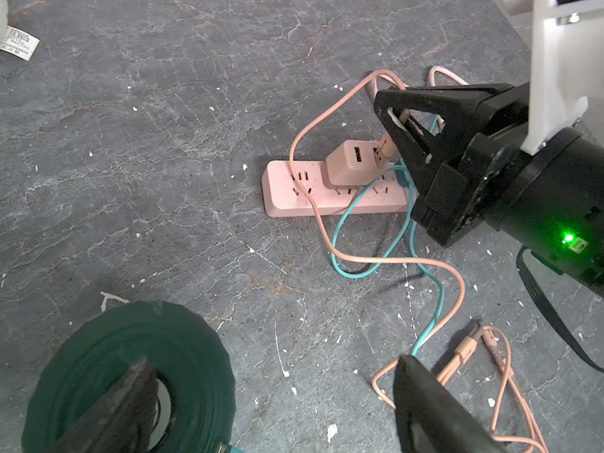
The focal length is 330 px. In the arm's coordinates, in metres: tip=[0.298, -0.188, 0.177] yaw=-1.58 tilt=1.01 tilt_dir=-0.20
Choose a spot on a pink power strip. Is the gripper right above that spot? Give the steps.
Pink power strip: at (387, 200)
Spot straight below the gripper: (235, 384)
Error right in the picture ≈ 0.158 m
Error up in the picture ≈ 0.152 m
Picture right, in the arm's axes = (cos(yaw), sin(yaw)) = (cos(-1.58), sin(-1.58)) = (-0.009, -1.000)
Picture up, in the arm's axes = (-sin(yaw), cos(yaw)) = (1.000, -0.009)
Move = error right × picture right + error up × picture up = 0.158 × (-0.009, -1.000) + 0.152 × (1.000, -0.009) = (0.151, -0.159) m
New position = tip + move = (0.298, -0.188) + (0.151, -0.159) = (0.449, -0.347) m
Distance to move = √(0.151² + (-0.159)²) = 0.219 m
Lined up (within 0.02 m)? 0.219 ≥ 0.02, so no
